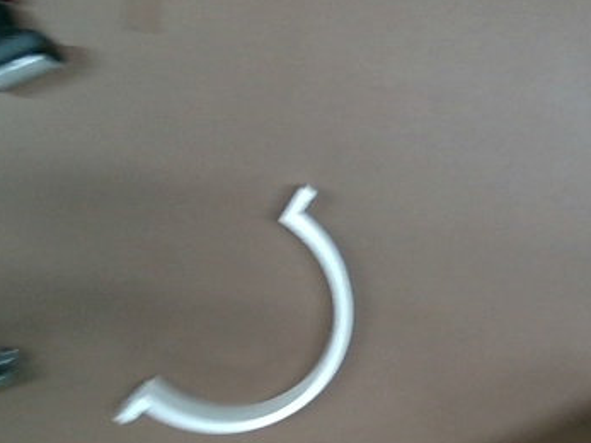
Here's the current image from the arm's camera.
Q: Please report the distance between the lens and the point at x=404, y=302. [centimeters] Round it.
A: 45 centimeters.
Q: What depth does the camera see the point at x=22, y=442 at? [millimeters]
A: 466 millimeters.
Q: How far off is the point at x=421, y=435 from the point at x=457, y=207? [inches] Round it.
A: 7 inches.
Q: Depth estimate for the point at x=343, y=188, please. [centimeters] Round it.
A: 44 centimeters.
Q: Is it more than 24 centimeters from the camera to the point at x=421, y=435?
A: Yes.
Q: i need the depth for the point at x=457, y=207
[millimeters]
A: 440 millimeters.
